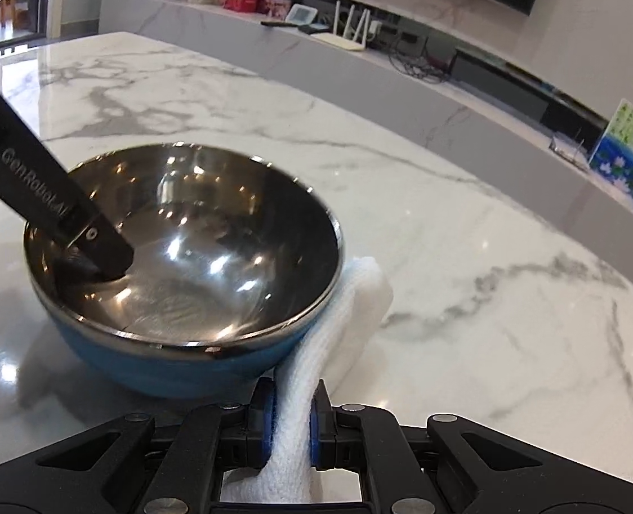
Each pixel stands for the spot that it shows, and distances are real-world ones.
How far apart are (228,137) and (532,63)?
137.3cm

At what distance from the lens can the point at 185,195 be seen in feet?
0.651

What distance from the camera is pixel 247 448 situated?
3.45 inches

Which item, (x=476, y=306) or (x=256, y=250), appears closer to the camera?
(x=256, y=250)

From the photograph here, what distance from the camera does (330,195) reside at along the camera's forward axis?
34.5cm

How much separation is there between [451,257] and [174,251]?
219 mm

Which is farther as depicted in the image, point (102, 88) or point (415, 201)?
point (102, 88)

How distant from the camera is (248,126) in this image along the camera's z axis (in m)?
0.414

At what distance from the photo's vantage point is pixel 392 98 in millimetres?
1377

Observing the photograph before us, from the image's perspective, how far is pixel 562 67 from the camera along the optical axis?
1.211 m

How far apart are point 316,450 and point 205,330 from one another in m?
0.086

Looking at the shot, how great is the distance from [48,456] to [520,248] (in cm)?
40.2

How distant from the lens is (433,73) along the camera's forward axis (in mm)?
1473

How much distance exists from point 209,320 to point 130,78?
0.434 meters

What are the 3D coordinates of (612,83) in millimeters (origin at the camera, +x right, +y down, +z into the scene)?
(1044, -626, 1121)

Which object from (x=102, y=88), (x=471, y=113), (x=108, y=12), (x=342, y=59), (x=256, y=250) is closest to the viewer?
(x=256, y=250)

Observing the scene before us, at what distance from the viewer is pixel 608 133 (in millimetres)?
1180

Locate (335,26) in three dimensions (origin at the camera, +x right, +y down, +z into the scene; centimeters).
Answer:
(8.9, -94.7, 155.2)

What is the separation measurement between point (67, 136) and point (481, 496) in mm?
397

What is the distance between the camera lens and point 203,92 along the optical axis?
0.469 meters

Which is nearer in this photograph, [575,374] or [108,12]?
[575,374]

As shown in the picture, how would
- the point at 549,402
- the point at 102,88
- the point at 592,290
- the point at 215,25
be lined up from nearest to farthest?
the point at 549,402 < the point at 592,290 < the point at 102,88 < the point at 215,25

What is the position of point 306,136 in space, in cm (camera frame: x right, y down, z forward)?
(-1.0, -12.6, 42.8)
